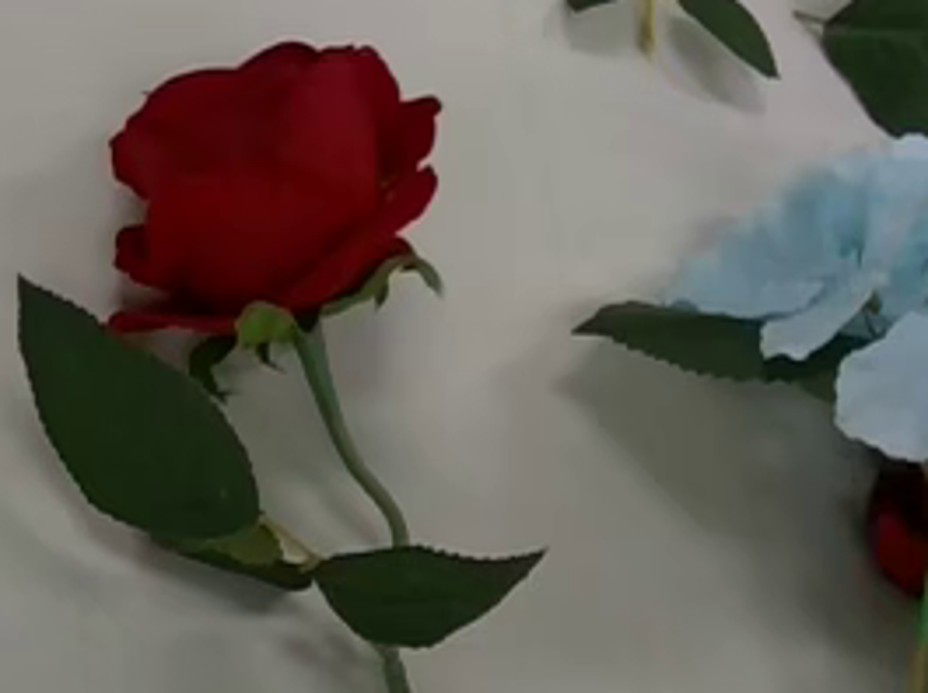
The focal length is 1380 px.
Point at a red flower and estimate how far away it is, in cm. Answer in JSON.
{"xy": [299, 176], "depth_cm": 30.5}
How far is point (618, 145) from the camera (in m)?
0.460
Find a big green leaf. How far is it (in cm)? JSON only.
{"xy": [141, 442], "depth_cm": 31.1}
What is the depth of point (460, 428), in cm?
39.5
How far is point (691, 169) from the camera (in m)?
0.475
